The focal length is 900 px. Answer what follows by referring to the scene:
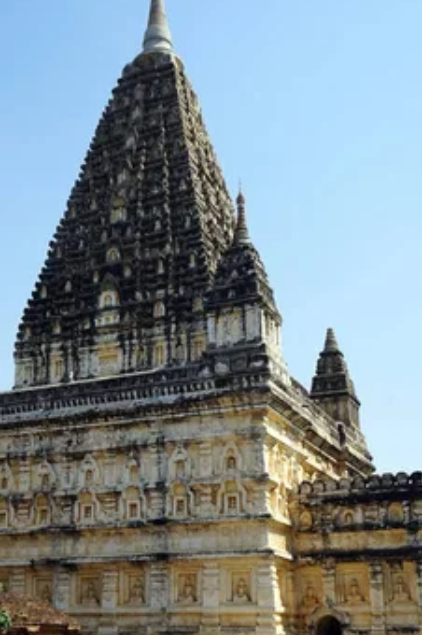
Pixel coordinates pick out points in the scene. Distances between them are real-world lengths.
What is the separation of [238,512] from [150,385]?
629 cm

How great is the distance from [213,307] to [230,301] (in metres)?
0.74

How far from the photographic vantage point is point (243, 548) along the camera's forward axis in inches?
1255

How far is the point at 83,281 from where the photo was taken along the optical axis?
140 feet

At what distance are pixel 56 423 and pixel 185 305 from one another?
7638mm

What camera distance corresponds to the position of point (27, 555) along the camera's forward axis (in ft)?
116

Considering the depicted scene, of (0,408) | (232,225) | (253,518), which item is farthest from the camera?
(232,225)

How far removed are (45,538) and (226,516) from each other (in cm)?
794

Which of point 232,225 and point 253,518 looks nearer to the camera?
point 253,518

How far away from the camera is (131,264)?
4176cm

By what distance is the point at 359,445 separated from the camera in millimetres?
46321

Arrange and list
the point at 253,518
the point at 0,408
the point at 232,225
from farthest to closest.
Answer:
the point at 232,225 → the point at 0,408 → the point at 253,518

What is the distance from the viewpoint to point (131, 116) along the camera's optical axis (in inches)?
1849

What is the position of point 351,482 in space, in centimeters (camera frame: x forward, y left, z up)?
(3440, -540, -633)

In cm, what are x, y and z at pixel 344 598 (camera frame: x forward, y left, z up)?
(3281, -495, -1038)

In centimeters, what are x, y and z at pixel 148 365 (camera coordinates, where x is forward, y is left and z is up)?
(3906, 273, -208)

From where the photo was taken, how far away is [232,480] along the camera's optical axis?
1290 inches

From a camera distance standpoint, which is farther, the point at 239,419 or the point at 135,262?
the point at 135,262

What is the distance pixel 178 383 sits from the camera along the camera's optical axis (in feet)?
114

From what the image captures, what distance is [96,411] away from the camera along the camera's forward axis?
1409 inches

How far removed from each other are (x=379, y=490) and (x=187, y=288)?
12.4 meters

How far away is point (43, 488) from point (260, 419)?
9700 millimetres

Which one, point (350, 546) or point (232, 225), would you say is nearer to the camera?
point (350, 546)
